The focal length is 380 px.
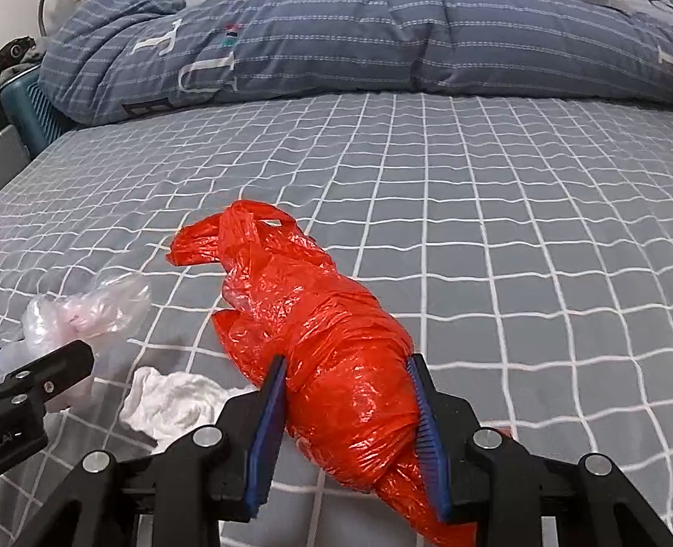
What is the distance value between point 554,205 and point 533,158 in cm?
11.5

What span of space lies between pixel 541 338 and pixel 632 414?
7.9 centimetres

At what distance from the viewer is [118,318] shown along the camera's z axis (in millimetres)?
186

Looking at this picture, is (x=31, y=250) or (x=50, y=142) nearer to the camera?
(x=31, y=250)

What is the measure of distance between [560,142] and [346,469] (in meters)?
0.509

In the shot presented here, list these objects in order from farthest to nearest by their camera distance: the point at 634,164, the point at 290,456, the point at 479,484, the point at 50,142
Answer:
the point at 50,142 > the point at 634,164 > the point at 290,456 > the point at 479,484

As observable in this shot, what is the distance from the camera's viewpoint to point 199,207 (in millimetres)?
395

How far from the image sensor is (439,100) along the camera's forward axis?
596 millimetres

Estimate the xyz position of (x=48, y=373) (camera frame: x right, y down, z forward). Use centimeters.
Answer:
(-12.5, 4.3, 12.5)

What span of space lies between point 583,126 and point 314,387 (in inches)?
23.77

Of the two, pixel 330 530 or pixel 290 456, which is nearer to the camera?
pixel 330 530

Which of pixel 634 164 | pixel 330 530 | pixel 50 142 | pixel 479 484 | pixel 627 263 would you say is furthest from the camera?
pixel 50 142

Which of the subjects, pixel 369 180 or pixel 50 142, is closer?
pixel 369 180

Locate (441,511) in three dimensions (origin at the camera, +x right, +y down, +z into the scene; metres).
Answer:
(0.019, 0.045, 0.060)

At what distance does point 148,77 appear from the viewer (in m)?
0.694

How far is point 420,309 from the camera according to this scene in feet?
0.797

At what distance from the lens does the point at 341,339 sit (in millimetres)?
113

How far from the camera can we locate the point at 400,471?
92mm

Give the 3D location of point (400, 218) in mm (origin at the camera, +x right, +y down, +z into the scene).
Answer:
(56, -48, 328)

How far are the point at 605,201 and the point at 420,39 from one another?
1.381 feet

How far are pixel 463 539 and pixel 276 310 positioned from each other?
96 mm

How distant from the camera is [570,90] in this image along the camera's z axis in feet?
1.800

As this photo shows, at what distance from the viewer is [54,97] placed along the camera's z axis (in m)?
0.758
